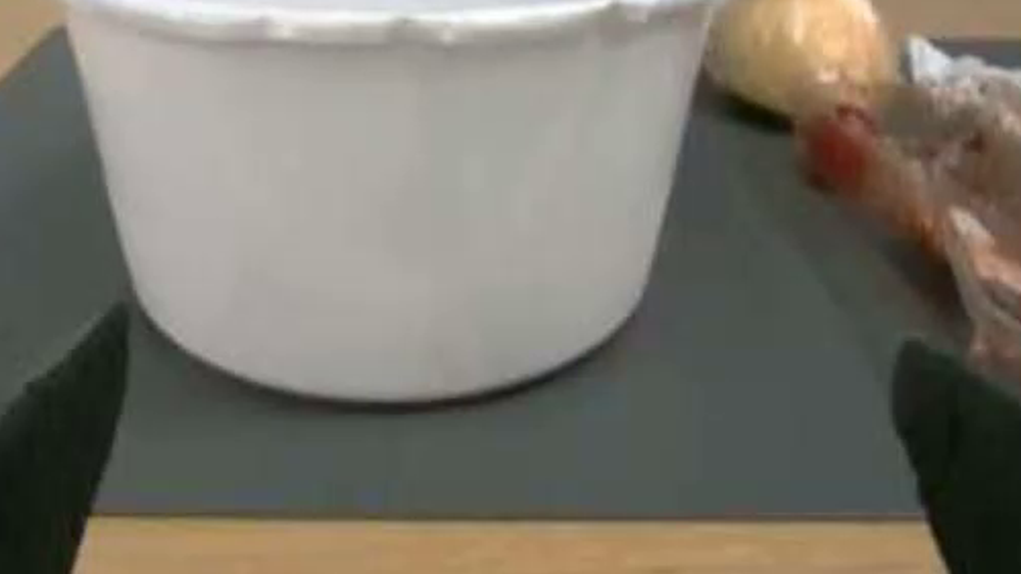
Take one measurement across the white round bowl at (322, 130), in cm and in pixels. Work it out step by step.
Real span ≈ 17.5 cm
Endpoints: (94, 130), (681, 130)
Span in the image = 681 − 94 = 587 px
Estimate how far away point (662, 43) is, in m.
0.28
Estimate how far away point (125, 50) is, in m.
0.27
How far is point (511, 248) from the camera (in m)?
0.29
